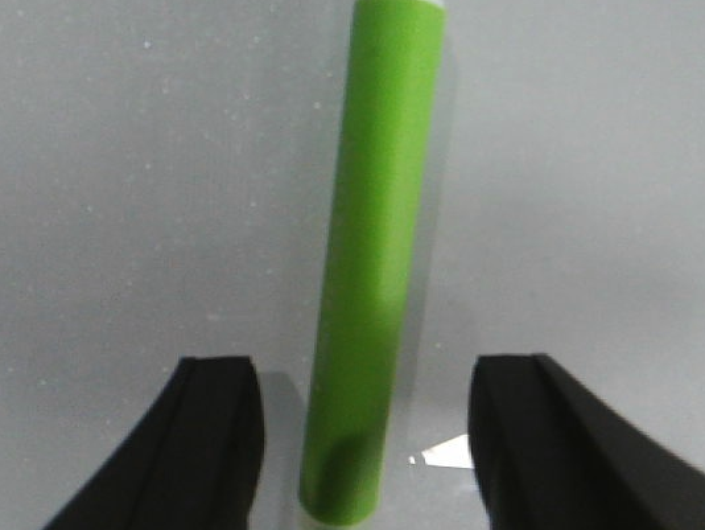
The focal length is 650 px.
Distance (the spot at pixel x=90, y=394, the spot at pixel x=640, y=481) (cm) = 10
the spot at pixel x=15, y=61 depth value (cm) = 12
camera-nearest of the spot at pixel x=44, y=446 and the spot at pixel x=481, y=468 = spot at pixel x=481, y=468
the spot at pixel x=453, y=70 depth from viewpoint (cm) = 12
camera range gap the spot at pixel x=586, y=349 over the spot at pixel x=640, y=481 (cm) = 5
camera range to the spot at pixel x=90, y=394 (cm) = 13
